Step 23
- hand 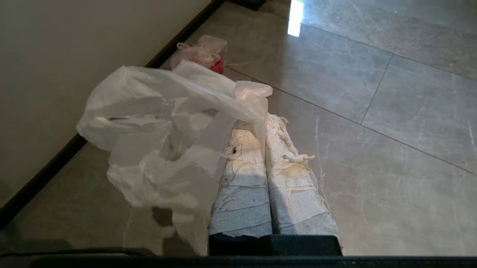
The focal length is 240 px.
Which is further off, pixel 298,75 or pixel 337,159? pixel 298,75
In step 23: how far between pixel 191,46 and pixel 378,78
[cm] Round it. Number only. 69
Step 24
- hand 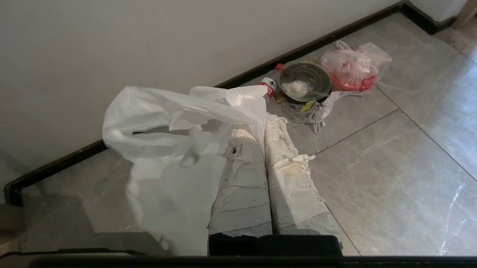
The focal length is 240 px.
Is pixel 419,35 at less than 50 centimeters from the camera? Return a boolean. false
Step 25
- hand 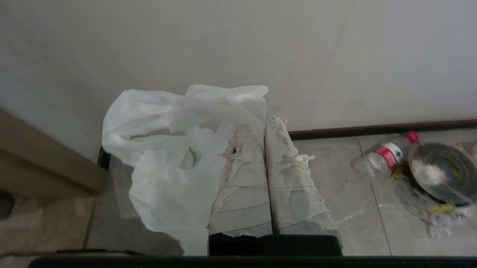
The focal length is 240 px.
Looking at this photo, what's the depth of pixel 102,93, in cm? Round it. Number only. 55
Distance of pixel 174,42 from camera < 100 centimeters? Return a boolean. true
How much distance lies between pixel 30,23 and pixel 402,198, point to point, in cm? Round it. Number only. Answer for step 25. 92
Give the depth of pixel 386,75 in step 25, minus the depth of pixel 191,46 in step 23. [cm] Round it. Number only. -33
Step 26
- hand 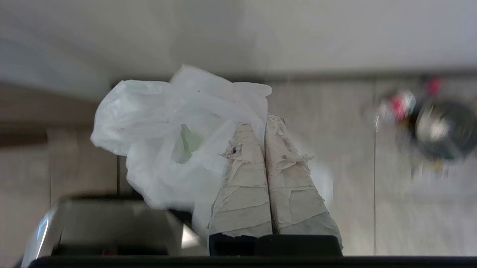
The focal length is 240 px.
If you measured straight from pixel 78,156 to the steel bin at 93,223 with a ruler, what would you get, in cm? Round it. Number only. 35
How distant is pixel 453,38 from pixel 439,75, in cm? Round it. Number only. 31
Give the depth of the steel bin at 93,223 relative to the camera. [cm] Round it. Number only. 55
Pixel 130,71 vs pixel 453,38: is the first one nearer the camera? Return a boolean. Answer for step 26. false
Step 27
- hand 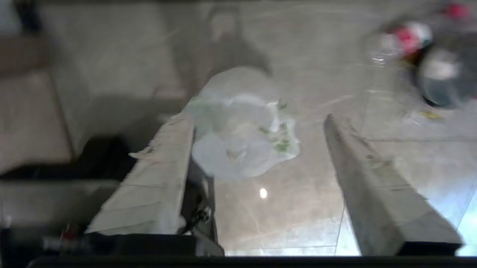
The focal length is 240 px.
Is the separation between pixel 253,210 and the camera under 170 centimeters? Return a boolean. true
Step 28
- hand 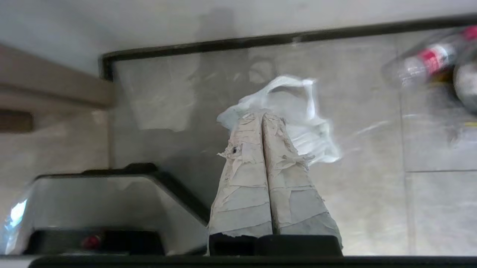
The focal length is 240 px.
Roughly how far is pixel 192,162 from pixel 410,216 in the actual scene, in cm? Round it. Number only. 60
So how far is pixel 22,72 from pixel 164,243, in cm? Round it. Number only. 43
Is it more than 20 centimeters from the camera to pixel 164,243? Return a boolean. true
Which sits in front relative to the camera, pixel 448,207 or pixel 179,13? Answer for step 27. pixel 179,13
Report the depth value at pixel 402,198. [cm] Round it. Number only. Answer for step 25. 67
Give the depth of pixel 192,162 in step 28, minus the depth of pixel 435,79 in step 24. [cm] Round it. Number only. -16
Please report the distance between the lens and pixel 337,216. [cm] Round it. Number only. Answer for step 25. 67
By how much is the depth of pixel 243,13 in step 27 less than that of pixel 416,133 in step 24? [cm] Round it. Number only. 20
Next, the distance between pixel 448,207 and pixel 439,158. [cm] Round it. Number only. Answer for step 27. 21
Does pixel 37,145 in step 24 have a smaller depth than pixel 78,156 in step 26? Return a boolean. true
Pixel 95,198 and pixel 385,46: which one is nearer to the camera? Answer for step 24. pixel 95,198
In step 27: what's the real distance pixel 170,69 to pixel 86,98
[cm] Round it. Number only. 24
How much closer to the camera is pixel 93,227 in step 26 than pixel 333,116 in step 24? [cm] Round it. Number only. 26
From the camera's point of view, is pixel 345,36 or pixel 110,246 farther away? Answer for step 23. pixel 345,36
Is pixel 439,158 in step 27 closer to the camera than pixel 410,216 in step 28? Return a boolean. false
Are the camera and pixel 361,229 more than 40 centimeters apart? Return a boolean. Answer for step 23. true
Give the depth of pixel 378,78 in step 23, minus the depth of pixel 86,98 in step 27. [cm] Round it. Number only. 25
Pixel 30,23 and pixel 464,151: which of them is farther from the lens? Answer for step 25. pixel 464,151
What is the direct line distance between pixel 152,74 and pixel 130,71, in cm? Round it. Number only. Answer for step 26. 6
